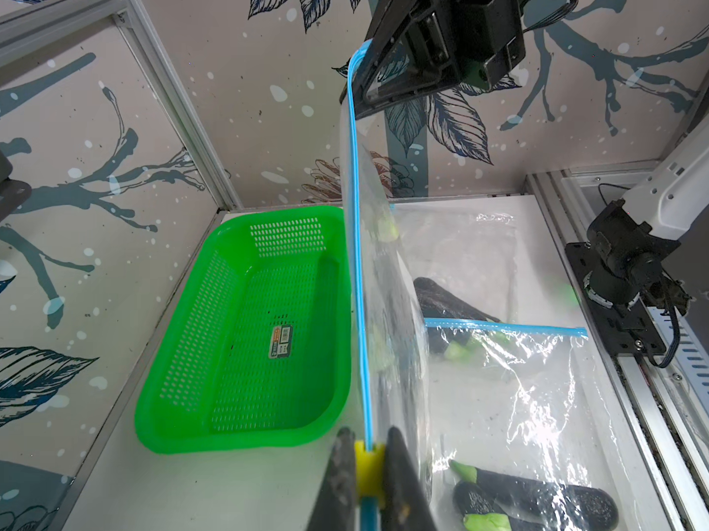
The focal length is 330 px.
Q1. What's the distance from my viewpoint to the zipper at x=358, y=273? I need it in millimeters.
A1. 125 mm

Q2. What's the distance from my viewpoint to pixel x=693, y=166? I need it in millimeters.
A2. 341 mm

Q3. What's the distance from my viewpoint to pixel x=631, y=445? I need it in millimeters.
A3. 385 mm

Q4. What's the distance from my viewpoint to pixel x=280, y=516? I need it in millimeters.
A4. 406 mm

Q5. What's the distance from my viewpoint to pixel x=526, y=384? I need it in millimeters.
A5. 447 mm

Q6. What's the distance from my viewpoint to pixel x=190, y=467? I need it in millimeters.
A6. 459 mm

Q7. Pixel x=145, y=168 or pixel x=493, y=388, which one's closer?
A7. Pixel x=493, y=388

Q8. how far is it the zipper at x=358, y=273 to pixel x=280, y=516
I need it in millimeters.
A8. 403 mm

